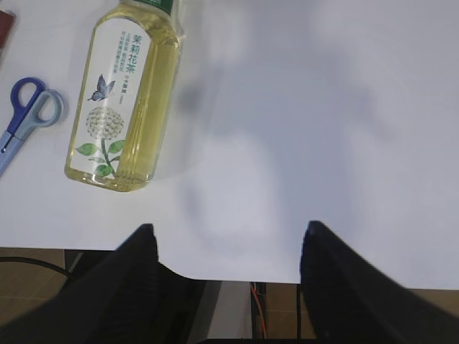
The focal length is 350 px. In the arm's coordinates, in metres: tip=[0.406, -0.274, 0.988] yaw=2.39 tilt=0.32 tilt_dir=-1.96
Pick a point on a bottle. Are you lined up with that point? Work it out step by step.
Bottle: pixel (125, 93)
Going straight down, the gripper lands at: (248, 159)
Error right in the picture ≈ -0.090 m
Error up in the picture ≈ 0.055 m
Picture right, in the arm's axes = (cos(yaw), sin(yaw)) = (cos(2.39), sin(2.39)) = (-0.731, 0.683)
Picture up, in the arm's axes = (-sin(yaw), cos(yaw)) = (-0.683, -0.731)
Move = error right × picture right + error up × picture up = -0.090 × (-0.731, 0.683) + 0.055 × (-0.683, -0.731) = (0.028, -0.102) m
New position = tip + move = (0.406, -0.274) + (0.028, -0.102) = (0.434, -0.376) m
Length of the move = √(0.028² + (-0.102)²) = 0.106 m
Lined up (within 0.02 m)? 0.106 ≥ 0.02, so no
